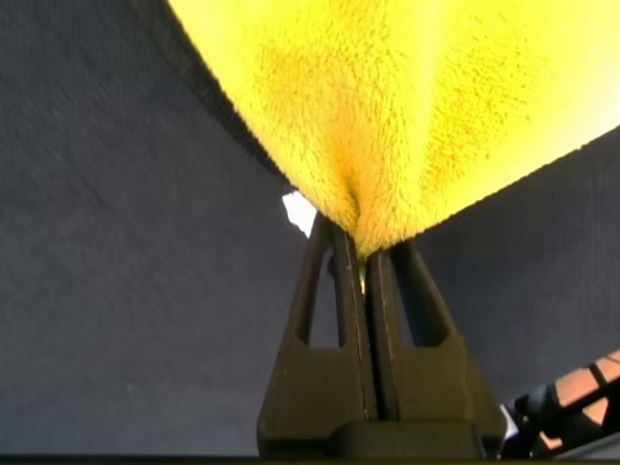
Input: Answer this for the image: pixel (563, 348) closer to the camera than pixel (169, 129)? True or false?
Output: False
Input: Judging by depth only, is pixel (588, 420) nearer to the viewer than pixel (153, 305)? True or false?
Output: False
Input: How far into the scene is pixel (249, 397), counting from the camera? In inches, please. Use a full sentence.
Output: Along the camera's viewing axis, pixel (249, 397) is 10.3 inches out.
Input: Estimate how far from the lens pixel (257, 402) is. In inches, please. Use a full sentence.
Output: As far as I can tell, pixel (257, 402) is 10.4 inches from the camera.
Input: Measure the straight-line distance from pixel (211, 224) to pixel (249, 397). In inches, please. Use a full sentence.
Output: The 3D distance between pixel (211, 224) and pixel (249, 397) comes to 5.1 inches.
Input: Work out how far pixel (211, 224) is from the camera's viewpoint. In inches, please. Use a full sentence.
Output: As far as I can tell, pixel (211, 224) is 7.4 inches from the camera.
